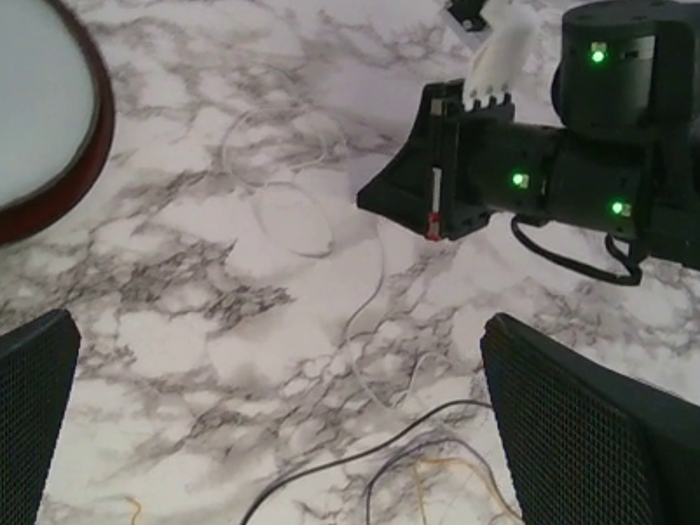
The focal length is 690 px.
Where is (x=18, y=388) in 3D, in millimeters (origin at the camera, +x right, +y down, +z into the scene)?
(-57, 22, 114)

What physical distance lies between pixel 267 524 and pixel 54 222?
220 mm

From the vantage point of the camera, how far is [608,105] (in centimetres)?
34.7

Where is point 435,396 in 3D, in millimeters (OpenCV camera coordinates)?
(63, 100, 521)

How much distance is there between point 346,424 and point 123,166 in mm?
229

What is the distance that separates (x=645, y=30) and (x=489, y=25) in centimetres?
10.6

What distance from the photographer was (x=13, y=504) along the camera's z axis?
0.112 m

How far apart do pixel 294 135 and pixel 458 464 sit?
27.5 cm

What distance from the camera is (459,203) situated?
43.9cm

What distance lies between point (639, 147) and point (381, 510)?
27.8 centimetres

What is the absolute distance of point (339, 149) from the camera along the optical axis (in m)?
0.545

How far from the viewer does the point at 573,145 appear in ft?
1.266

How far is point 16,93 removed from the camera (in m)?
0.384

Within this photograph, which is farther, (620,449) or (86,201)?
(86,201)

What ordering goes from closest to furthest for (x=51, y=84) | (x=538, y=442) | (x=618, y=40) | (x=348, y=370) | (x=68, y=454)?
(x=538, y=442) → (x=618, y=40) → (x=68, y=454) → (x=51, y=84) → (x=348, y=370)

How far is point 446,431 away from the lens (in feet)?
1.693

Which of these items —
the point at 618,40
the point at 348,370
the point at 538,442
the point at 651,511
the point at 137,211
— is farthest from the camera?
the point at 348,370

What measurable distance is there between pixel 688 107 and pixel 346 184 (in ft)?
0.859

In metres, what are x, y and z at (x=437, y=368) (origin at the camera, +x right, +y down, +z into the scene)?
(0.065, 0.081, 0.531)

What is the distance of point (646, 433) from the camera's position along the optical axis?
8.8cm

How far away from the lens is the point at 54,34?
0.407m

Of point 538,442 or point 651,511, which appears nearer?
point 651,511
